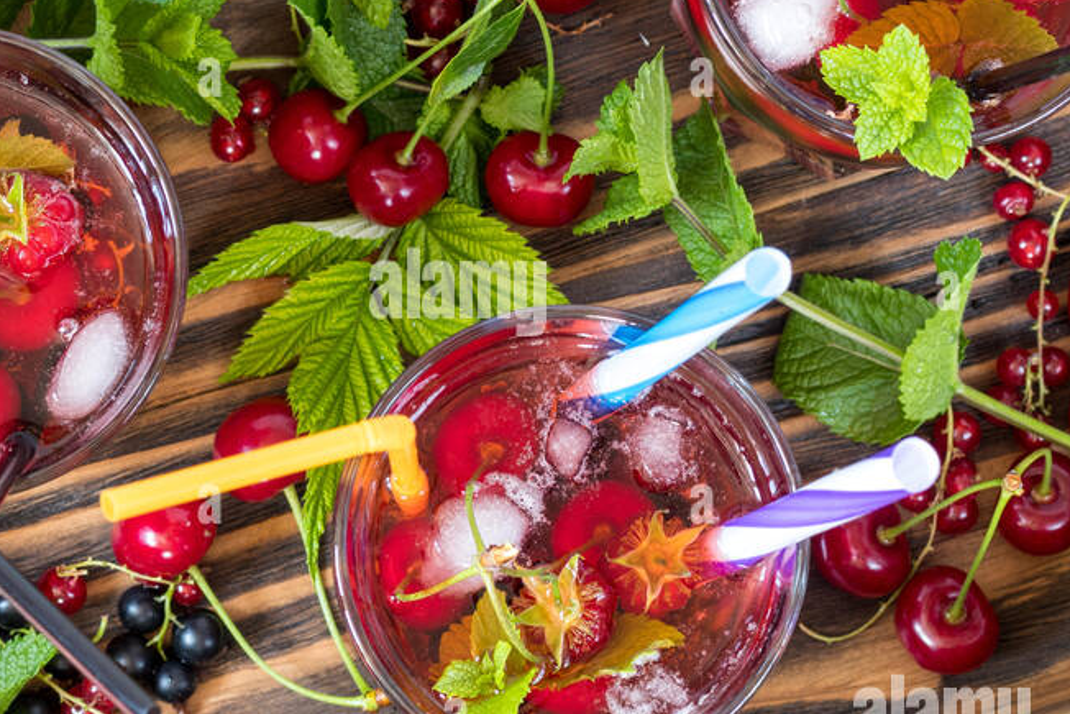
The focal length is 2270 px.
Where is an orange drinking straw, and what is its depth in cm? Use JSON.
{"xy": [284, 465], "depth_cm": 40.9}
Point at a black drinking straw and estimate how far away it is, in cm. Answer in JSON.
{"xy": [32, 593], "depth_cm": 40.0}
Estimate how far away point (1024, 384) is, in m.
0.474
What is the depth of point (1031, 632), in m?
0.474
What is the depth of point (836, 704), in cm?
47.0
